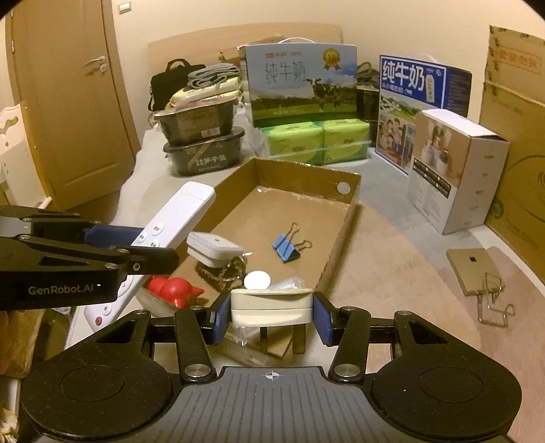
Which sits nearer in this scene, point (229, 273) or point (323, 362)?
point (323, 362)

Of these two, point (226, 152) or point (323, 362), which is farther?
point (226, 152)

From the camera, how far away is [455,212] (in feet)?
1.13

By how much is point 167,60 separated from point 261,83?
46.70 inches

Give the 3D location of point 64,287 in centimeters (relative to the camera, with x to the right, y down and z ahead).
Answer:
(-9.1, 2.3, 8.2)

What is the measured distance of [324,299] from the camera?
0.388ft

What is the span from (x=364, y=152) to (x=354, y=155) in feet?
0.10

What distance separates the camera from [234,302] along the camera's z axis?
0.12 metres

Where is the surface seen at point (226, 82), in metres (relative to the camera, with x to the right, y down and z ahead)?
(-0.217, -0.722, 1.035)

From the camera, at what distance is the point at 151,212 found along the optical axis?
490mm

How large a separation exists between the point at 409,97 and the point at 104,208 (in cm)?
185.0

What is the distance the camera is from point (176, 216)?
18.7cm

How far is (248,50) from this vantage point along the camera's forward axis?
43.7cm

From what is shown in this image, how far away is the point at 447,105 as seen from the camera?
35.3 cm

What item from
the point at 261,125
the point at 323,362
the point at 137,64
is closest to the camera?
the point at 323,362

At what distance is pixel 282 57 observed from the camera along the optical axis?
46.1 centimetres

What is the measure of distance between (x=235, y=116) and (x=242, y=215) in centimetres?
33.4
